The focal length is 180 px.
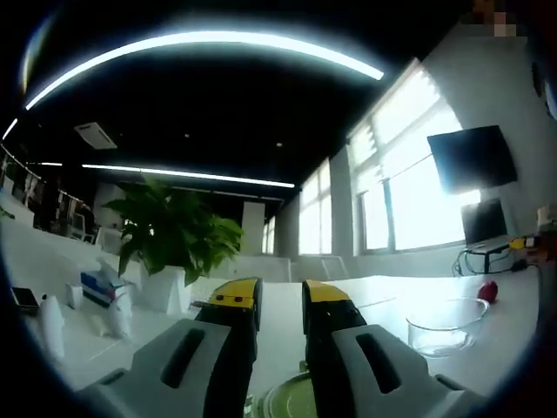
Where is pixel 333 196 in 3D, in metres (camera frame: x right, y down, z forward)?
(0.822, -0.039, 2.978)

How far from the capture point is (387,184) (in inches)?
72.58

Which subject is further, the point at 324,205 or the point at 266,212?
the point at 266,212

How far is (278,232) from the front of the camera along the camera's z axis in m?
5.897

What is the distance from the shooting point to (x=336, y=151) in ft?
9.879

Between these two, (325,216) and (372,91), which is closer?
(372,91)

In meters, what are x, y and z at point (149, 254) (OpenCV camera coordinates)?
(-0.252, 0.105, 0.265)

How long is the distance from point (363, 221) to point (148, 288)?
2398 millimetres

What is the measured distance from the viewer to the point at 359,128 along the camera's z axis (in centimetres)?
242.1

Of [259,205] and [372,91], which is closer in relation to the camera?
[372,91]

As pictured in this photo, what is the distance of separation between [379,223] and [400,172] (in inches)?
25.93

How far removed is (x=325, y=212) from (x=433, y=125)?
2.432 meters

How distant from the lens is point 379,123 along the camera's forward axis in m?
1.983

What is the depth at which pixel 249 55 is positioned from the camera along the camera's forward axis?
59.93 inches

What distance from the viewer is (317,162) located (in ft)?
11.674

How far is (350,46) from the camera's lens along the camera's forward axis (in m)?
1.404

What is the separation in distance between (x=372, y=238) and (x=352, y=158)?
3.961ft
